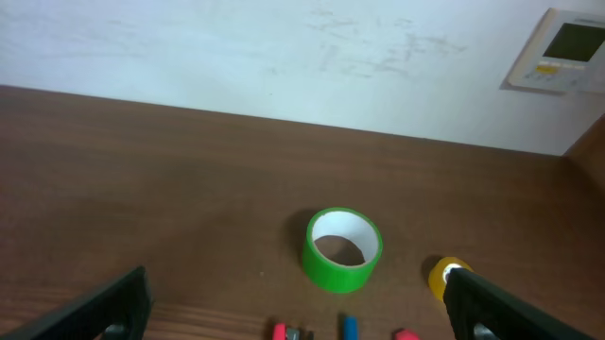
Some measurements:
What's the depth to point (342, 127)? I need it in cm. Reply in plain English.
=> The depth of point (342, 127) is 62.8 centimeters.
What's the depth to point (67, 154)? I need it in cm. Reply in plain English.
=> The depth of point (67, 154) is 46.8 centimeters.
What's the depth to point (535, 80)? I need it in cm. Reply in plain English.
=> The depth of point (535, 80) is 53.7 centimeters.
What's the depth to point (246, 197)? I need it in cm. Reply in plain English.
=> The depth of point (246, 197) is 44.8 centimeters.
